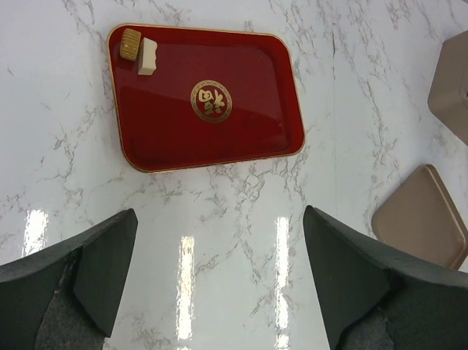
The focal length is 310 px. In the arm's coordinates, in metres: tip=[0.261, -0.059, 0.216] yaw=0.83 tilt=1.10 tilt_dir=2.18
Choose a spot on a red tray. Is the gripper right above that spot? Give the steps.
Red tray: pixel (264, 138)
Going straight down, the gripper lands at: (146, 225)
Gap right in the picture ~ 0.150 m
Gap up in the picture ~ 0.115 m
Picture right, in the arm's axes = (cos(yaw), sin(yaw)) = (cos(0.83), sin(0.83)) = (0.675, 0.738)
Picture up, in the arm's axes = (-sin(yaw), cos(yaw)) = (-0.738, 0.675)
Move = gap right * picture right + gap up * picture up = 0.150 * (0.675, 0.738) + 0.115 * (-0.738, 0.675) = (0.016, 0.188) m
Target = tip + move = (0.261, -0.059) + (0.016, 0.188) = (0.277, 0.129) m
Length of the move = sqrt(0.016**2 + 0.188**2) = 0.189 m
Lined up (within 0.02 m)? 0.189 >= 0.02, so no
